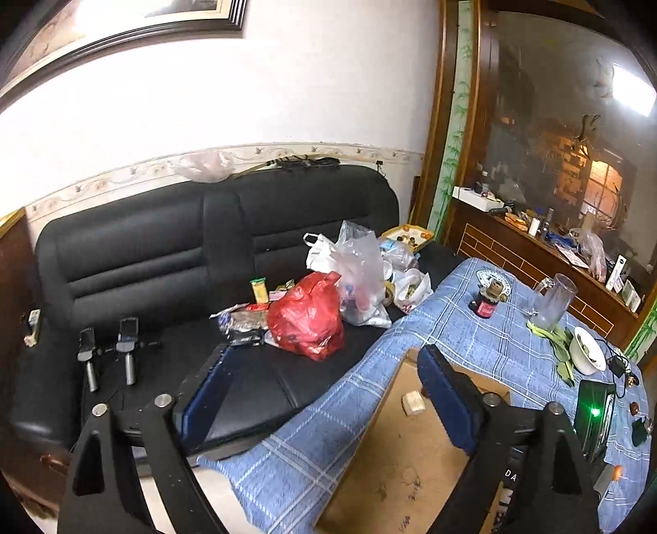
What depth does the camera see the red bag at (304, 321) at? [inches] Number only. 28.4
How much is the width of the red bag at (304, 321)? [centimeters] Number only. 22.5
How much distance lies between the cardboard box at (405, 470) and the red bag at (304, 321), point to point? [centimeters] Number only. 52.5
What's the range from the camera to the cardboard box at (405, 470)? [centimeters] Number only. 23.6
